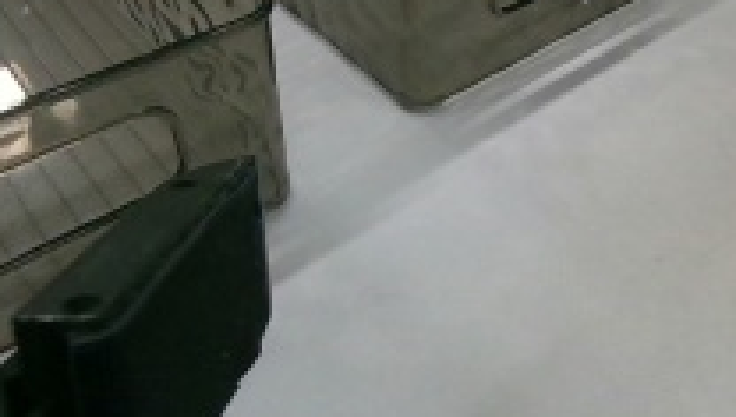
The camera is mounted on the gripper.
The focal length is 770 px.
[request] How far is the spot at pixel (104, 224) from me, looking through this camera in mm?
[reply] 218
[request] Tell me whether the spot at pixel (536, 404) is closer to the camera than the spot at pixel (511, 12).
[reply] yes
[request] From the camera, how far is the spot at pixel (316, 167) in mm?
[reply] 271
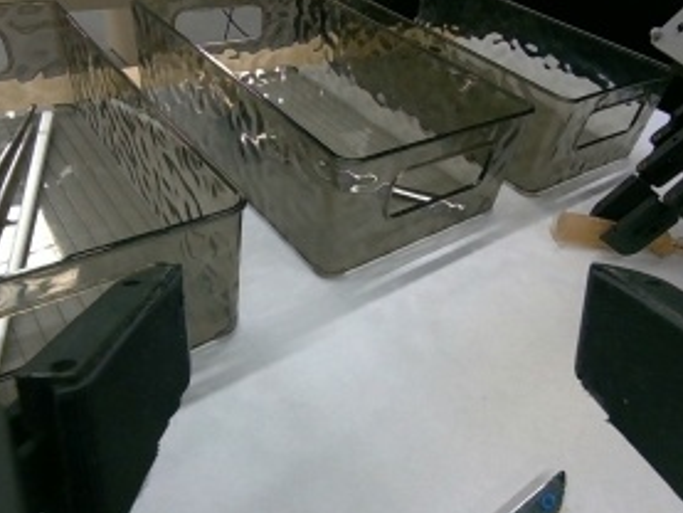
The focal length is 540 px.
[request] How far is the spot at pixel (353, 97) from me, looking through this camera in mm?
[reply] 458
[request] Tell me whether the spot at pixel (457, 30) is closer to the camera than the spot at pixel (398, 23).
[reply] no
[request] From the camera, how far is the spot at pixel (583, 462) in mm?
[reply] 230
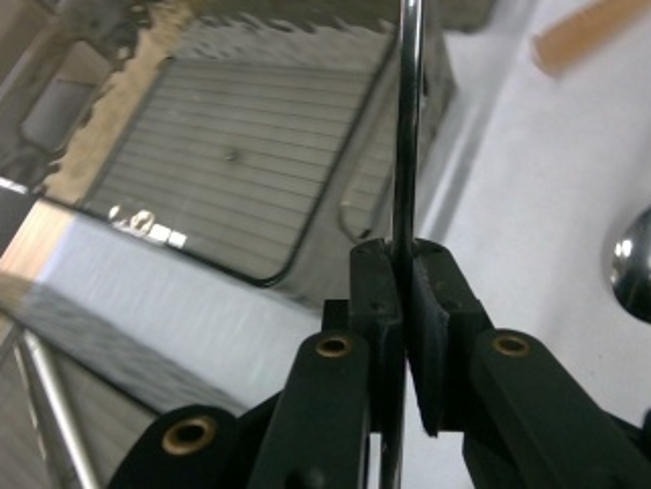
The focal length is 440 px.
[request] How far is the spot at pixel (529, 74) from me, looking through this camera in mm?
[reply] 224
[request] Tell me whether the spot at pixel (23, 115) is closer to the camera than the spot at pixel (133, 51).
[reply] yes
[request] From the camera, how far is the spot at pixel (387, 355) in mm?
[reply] 75
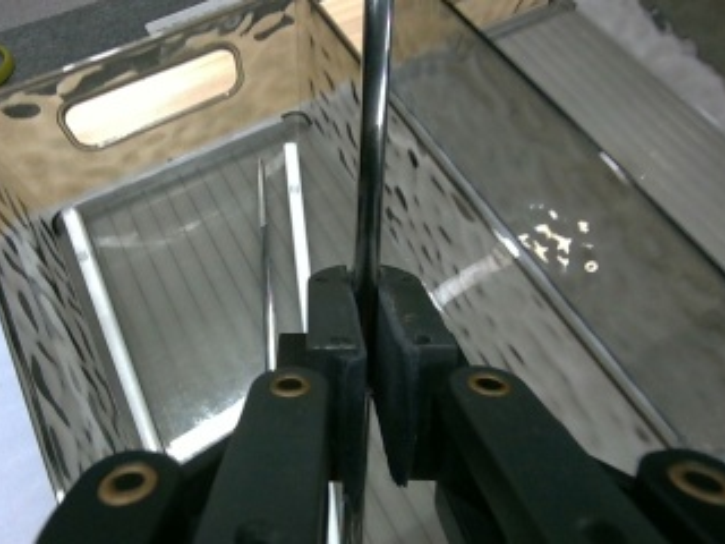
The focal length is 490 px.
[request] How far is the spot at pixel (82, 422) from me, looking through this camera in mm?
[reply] 157
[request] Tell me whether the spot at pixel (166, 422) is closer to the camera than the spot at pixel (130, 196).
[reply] yes
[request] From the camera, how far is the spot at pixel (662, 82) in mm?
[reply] 313
